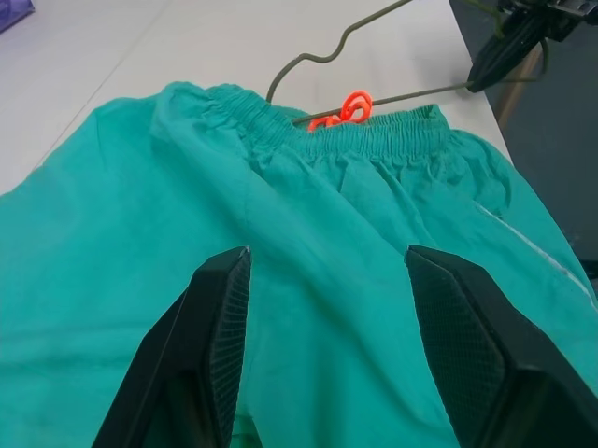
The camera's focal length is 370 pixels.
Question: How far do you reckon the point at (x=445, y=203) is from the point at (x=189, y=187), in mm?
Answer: 160

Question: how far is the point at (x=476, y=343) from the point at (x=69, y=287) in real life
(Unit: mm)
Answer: 201

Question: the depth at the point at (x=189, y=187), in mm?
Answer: 228

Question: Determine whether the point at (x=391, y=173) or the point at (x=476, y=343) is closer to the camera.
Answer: point at (x=476, y=343)

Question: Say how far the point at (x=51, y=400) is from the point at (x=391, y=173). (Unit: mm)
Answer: 222

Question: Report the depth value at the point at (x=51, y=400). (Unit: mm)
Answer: 163

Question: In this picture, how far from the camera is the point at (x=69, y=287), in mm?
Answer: 195

